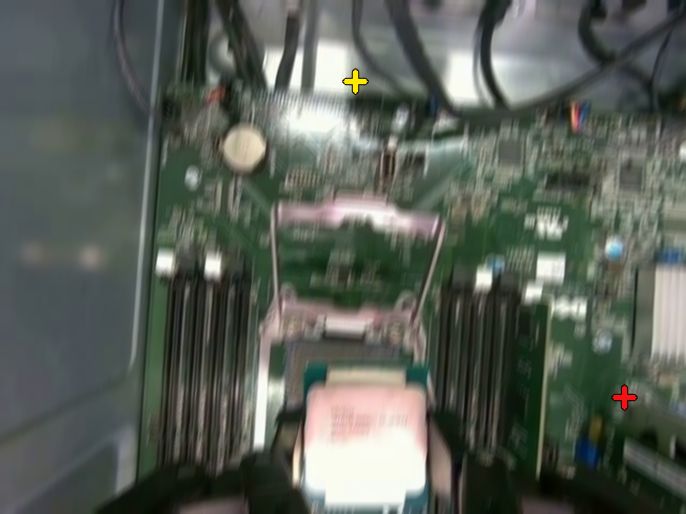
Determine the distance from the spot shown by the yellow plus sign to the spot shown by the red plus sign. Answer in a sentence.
It's about 20.0 cm.

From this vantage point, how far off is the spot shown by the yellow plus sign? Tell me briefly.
Somewhere near 21.2 cm.

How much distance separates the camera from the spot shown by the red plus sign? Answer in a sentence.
The spot shown by the red plus sign sits about 19.7 cm away.

